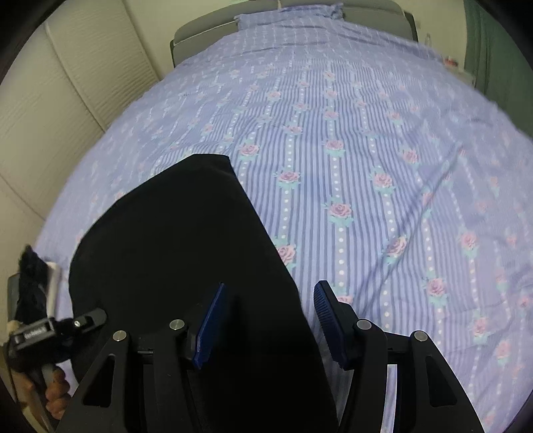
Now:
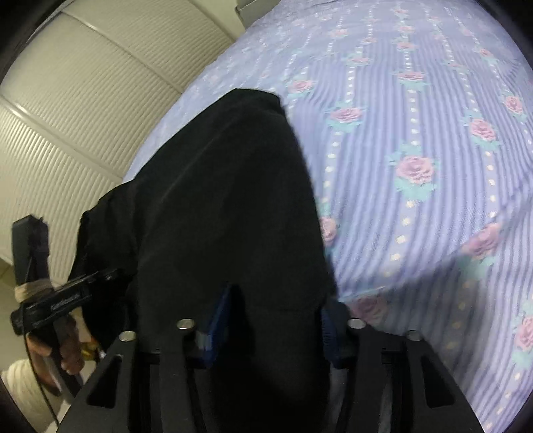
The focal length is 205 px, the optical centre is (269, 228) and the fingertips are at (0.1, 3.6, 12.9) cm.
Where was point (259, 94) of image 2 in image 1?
[213, 156]
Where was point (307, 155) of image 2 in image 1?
[266, 209]
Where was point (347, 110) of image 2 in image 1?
[289, 173]
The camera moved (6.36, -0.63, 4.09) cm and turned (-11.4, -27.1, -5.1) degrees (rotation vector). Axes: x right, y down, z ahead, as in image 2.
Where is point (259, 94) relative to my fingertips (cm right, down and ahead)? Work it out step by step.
Same point in image 1: (213, 156)
Lens distortion: significant, but it mostly cancels in the depth
Without the rotation = (213, 156) rotated by (11.4, 27.1, 5.1) degrees = (321, 106)
Parallax in x = 321 - 259 = 62 px
Pixels from centre = 321 - 269 = 52 px
Depth = (focal length * move right - pixels from centre * move ahead) / parallax = (205 * 6.36 - 52 * 4.09) / 62 = (1303.8 - 212.68) / 62 = 1091.12 / 62 = 17.6 cm
Right of the camera: about -1.1 cm
Down from the camera: about -13.7 cm
Offset = (right, down, depth) - fingertips = (-1.1, -13.7, 17.6) - (0.1, 3.6, 12.9) = (-1.2, -17.3, 4.7) cm
Between the fingers? no
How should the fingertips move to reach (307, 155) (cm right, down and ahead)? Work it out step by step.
Same point in image 1: (266, 209)
Lens distortion: small
Without the rotation = (266, 209) rotated by (11.4, 27.1, 5.1) degrees = (377, 165)
Parallax in x = 377 - 307 = 70 px
Pixels from centre = 377 - 269 = 108 px
Depth = (focal length * move right - pixels from centre * move ahead) / parallax = (205 * 6.36 - 108 * 4.09) / 70 = (1303.8 - 441.72) / 70 = 862.08 / 70 = 12.3 cm
Right of the camera: about 2.4 cm
Down from the camera: about -4.7 cm
Offset = (right, down, depth) - fingertips = (2.4, -4.7, 12.3) - (0.1, 3.6, 12.9) = (2.3, -8.3, -0.6) cm
Between the fingers? no
